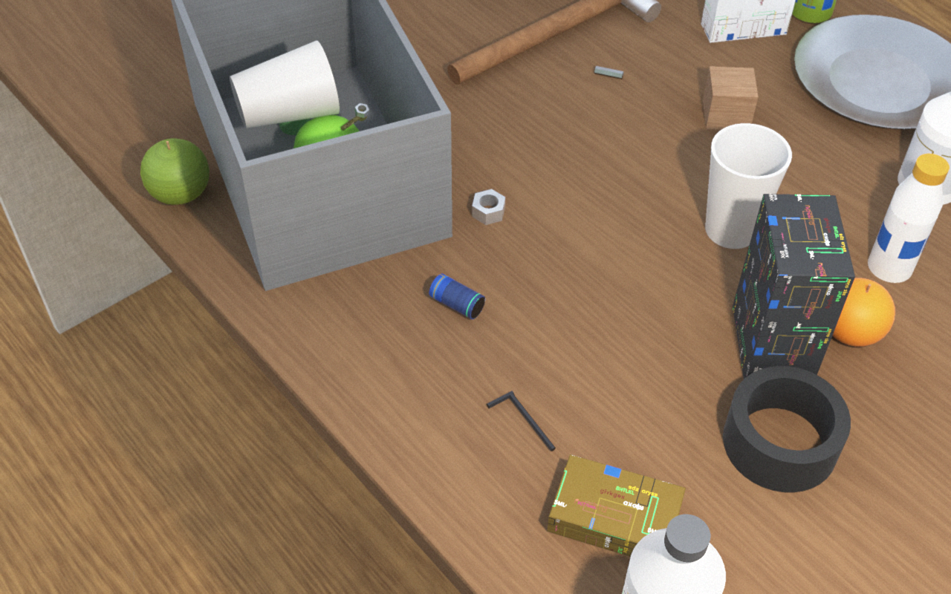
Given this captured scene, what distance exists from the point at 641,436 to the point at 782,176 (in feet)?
0.96

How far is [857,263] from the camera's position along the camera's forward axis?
121.5 cm

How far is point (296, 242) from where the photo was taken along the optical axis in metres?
1.15

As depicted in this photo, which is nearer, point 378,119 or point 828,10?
point 378,119

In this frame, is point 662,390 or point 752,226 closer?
point 662,390

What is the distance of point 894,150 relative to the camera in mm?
1322

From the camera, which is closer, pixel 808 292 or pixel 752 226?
pixel 808 292

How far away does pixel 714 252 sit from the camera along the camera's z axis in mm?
1222

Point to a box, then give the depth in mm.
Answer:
(611, 506), 1002 mm

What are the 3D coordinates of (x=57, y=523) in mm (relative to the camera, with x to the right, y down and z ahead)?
(-648, 352, 1843)

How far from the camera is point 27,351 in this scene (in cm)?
205.5

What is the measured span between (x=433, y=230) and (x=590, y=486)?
13.26 inches

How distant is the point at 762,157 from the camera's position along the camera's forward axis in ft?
3.93

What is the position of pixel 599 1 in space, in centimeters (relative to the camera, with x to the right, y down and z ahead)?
(15.2, -36.2, 145.4)

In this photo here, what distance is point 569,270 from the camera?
1205 millimetres

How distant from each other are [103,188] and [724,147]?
0.66 metres

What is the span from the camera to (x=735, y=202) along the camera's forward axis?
116.6 centimetres

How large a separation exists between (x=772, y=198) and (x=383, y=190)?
14.33 inches
